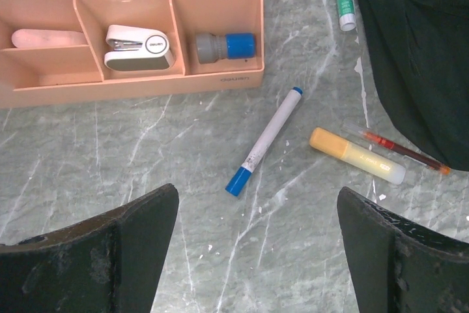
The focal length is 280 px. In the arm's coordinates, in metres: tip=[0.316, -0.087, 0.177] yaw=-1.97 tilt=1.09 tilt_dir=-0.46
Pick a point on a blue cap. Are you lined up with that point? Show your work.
Blue cap: at (224, 45)
Where the gripper would land if lowered vertically: (246, 203)
Gap right in the picture: about -0.030 m
Gap up in the picture: about 0.170 m
Picture right, in the arm's axes = (cos(yaw), sin(yaw)) = (cos(-1.97), sin(-1.97)) = (-0.389, -0.921)
Picture up, in the arm's axes = (-sin(yaw), cos(yaw)) = (0.921, -0.389)
Move = gap right * picture right + gap up * picture up = -0.030 * (-0.389, -0.921) + 0.170 * (0.921, -0.389) = (0.168, -0.039) m
Goal = tip + move = (0.316, -0.087) + (0.168, -0.039) = (0.484, -0.126) m
Distance to move = sqrt(0.168^2 + (-0.039)^2) = 0.172 m
Lined up (within 0.02 m)? 0.172 >= 0.02, so no
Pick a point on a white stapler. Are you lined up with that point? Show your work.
White stapler: at (138, 47)
Where the gripper would land if lowered vertically: (246, 203)
Gap right in the picture: about -0.112 m
Gap up in the picture: about 0.148 m
Picture right, in the arm's axes = (cos(yaw), sin(yaw)) = (cos(-1.97), sin(-1.97)) = (-0.389, -0.921)
Picture up, in the arm's axes = (-sin(yaw), cos(yaw)) = (0.921, -0.389)
Move = gap right * picture right + gap up * picture up = -0.112 * (-0.389, -0.921) + 0.148 * (0.921, -0.389) = (0.180, 0.046) m
Goal = tip + move = (0.316, -0.087) + (0.180, 0.046) = (0.496, -0.041) m
Distance to move = sqrt(0.180^2 + 0.046^2) = 0.186 m
Lined up (within 0.02 m)? 0.186 >= 0.02, so no
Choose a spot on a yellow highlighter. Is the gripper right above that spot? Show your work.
Yellow highlighter: at (356, 156)
Where the gripper would land if lowered vertically: (246, 203)
Gap right in the picture: about 0.122 m
Gap up in the picture: about 0.055 m
Picture right, in the arm's axes = (cos(yaw), sin(yaw)) = (cos(-1.97), sin(-1.97)) = (-0.389, -0.921)
Picture up, in the arm's axes = (-sin(yaw), cos(yaw)) = (0.921, -0.389)
Move = gap right * picture right + gap up * picture up = 0.122 * (-0.389, -0.921) + 0.055 * (0.921, -0.389) = (0.003, -0.134) m
Goal = tip + move = (0.316, -0.087) + (0.003, -0.134) = (0.319, -0.221) m
Distance to move = sqrt(0.003^2 + (-0.134)^2) = 0.134 m
Lined up (within 0.02 m)? 0.134 >= 0.02, so no
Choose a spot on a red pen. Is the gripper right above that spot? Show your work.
Red pen: at (399, 149)
Where the gripper would land if lowered vertically: (246, 203)
Gap right in the picture: about 0.179 m
Gap up in the picture: about 0.066 m
Picture right, in the arm's axes = (cos(yaw), sin(yaw)) = (cos(-1.97), sin(-1.97)) = (-0.389, -0.921)
Picture up, in the arm's axes = (-sin(yaw), cos(yaw)) = (0.921, -0.389)
Move = gap right * picture right + gap up * picture up = 0.179 * (-0.389, -0.921) + 0.066 * (0.921, -0.389) = (-0.009, -0.191) m
Goal = tip + move = (0.316, -0.087) + (-0.009, -0.191) = (0.307, -0.278) m
Distance to move = sqrt((-0.009)^2 + (-0.191)^2) = 0.191 m
Lined up (within 0.02 m)? 0.191 >= 0.02, so no
